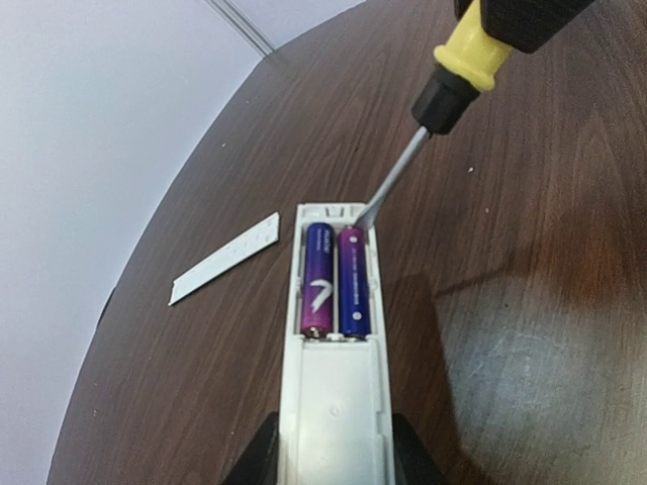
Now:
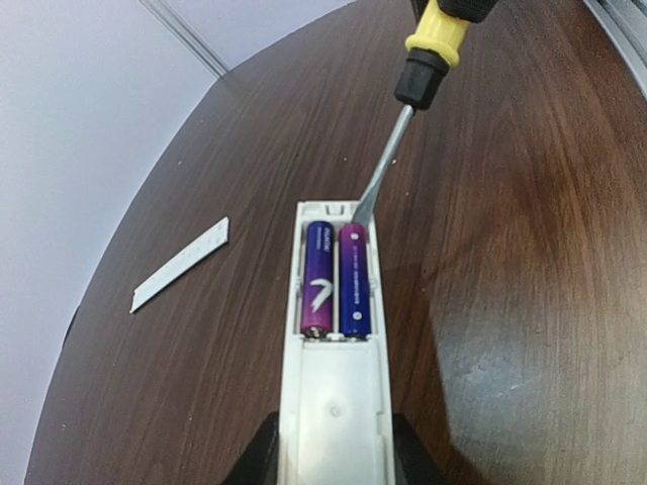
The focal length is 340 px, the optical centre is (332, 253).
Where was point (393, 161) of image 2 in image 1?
[469, 169]
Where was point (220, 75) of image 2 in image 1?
[266, 54]
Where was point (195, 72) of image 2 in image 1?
[239, 49]
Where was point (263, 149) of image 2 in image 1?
[317, 138]
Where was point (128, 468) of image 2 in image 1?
[162, 470]
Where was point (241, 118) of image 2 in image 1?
[290, 102]
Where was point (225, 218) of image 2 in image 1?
[275, 214]
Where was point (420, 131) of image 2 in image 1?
[499, 136]
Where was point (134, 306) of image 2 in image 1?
[174, 299]
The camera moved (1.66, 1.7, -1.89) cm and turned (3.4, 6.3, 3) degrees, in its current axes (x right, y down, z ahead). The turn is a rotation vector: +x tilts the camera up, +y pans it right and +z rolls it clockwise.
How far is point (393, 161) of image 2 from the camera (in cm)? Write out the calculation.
Match in image 1: (469, 169)
Lens distortion: too large to triangulate
Depth by eye ≈ 19.9 cm
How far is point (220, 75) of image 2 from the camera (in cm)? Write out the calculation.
Match in image 1: (266, 54)
Lens distortion: too large to triangulate
Depth by eye ≈ 73.1 cm
